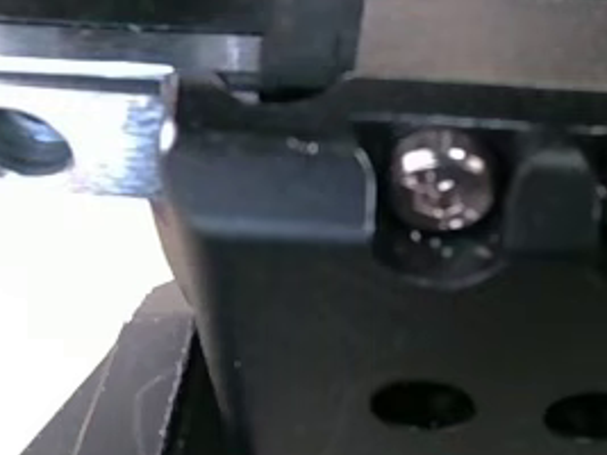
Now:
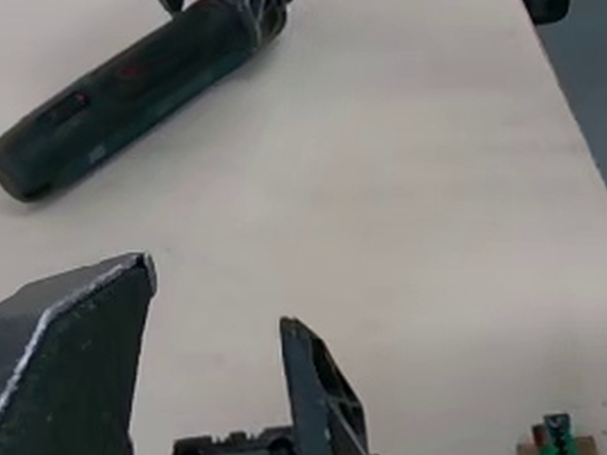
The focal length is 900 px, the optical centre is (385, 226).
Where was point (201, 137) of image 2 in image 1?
out of view
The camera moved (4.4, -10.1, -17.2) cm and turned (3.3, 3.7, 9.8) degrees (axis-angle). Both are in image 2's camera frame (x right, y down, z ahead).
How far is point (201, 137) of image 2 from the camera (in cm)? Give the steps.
In image 1: out of view, so can't triangulate
Estimated depth ~ 44.0 cm
